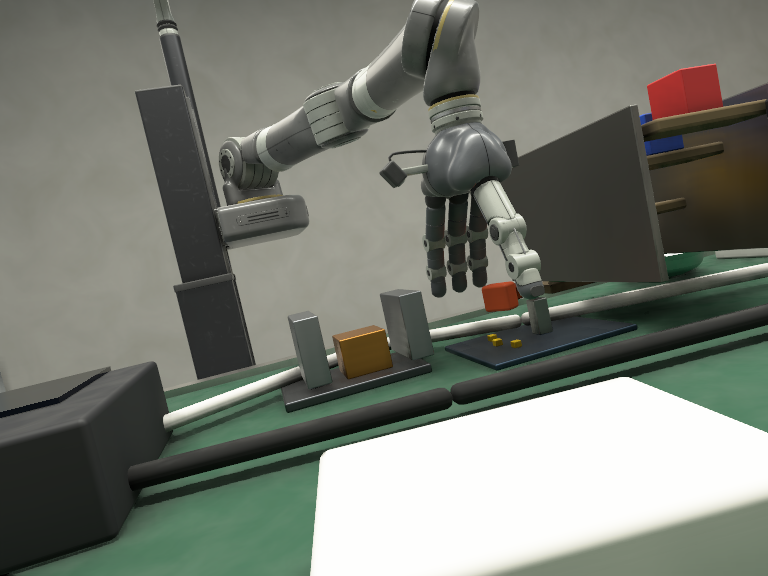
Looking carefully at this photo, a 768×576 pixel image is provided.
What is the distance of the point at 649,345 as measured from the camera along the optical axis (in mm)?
459

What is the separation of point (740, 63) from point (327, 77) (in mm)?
3859

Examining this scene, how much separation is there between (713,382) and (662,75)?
5.072 m

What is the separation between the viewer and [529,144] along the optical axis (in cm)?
423.5

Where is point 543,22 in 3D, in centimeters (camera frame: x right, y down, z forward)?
(131.9, -219.6, 424.5)

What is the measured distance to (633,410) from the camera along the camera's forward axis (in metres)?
0.239

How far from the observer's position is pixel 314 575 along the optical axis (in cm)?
16.8

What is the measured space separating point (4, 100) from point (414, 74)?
12.525ft

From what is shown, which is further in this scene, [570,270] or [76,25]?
[76,25]

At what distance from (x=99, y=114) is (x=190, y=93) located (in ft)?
8.606

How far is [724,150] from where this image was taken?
650 mm

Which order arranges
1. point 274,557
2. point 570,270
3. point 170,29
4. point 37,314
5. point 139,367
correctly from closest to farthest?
1. point 274,557
2. point 139,367
3. point 570,270
4. point 170,29
5. point 37,314

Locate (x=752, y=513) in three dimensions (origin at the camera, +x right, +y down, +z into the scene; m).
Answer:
(0.116, 0.071, 0.162)

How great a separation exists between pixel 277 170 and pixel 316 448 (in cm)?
82.7

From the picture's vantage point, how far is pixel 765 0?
4797 mm

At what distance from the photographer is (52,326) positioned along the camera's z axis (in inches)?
134.31

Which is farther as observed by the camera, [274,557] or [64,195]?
[64,195]

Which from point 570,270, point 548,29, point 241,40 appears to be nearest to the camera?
point 570,270

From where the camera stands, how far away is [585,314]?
0.765 m

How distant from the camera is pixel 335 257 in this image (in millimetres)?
3862

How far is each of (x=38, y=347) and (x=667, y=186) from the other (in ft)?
12.523

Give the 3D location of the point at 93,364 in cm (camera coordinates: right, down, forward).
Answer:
(-196.7, 51.8, 347.5)

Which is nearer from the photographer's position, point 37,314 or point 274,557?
point 274,557
